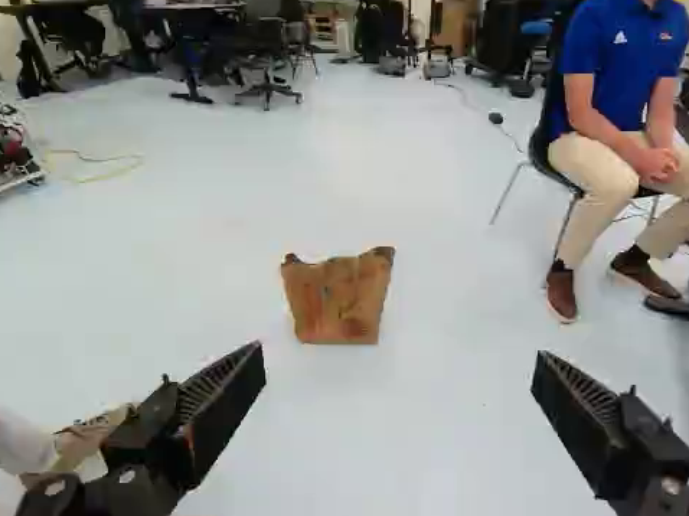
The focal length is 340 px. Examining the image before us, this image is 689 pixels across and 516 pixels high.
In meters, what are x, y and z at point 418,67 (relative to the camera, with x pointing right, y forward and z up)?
(1.063, 4.907, 2.694)

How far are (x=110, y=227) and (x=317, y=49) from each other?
206.74 inches

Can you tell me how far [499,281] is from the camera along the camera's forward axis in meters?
1.35

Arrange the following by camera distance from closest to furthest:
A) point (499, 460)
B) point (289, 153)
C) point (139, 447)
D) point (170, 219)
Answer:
1. point (139, 447)
2. point (499, 460)
3. point (170, 219)
4. point (289, 153)

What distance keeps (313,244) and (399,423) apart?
36.57 inches

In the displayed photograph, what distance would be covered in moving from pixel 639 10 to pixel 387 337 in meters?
1.32

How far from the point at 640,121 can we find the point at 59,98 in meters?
4.79

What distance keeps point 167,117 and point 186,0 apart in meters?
1.12

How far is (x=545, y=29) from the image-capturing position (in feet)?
11.04

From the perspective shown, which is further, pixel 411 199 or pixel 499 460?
pixel 411 199

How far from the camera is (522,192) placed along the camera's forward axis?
194.9cm

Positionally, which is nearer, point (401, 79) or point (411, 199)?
point (411, 199)

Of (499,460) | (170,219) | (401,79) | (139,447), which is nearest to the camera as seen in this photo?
(139,447)

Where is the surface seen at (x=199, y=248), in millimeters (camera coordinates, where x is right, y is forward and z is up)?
(-635, 1662, 37)

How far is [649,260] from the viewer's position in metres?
1.24

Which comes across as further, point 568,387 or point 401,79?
point 401,79

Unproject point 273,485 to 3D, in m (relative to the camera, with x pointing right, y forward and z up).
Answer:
(-0.171, 0.838, -0.552)

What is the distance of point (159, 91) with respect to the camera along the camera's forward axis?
3.92 meters

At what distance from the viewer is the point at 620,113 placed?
1099 mm

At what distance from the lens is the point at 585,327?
1.12 metres

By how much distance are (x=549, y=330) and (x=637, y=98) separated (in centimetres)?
86.2

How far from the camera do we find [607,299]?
1220mm

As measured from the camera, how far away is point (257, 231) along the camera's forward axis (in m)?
1.75
